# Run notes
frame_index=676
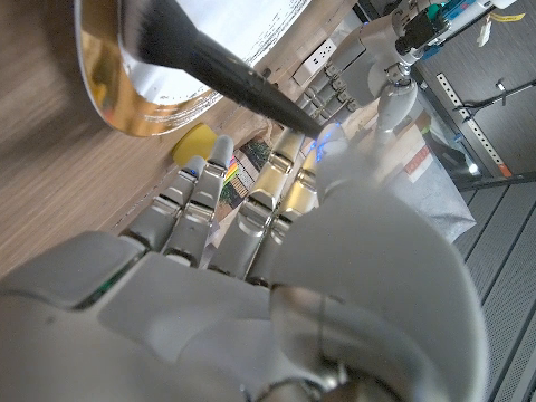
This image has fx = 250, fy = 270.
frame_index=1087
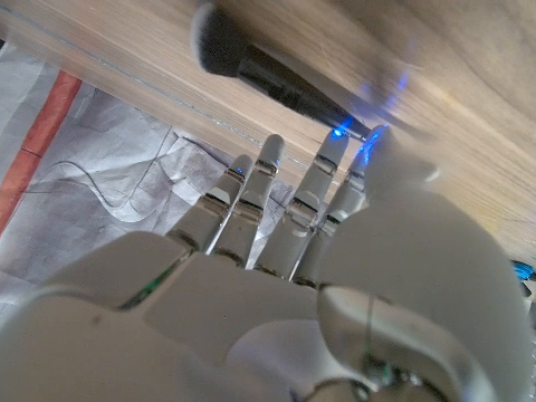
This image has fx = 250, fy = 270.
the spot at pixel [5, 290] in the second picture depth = 530 mm
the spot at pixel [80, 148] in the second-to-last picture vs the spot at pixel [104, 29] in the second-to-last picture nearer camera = the spot at pixel [104, 29] in the second-to-last picture
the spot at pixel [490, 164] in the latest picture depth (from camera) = 138 mm
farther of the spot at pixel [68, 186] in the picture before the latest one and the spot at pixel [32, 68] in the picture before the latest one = the spot at pixel [68, 186] in the picture before the latest one
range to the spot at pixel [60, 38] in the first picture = 88 mm
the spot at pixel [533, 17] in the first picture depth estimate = 1480 mm
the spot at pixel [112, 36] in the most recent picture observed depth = 225 mm
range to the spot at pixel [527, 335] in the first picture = 1342 mm
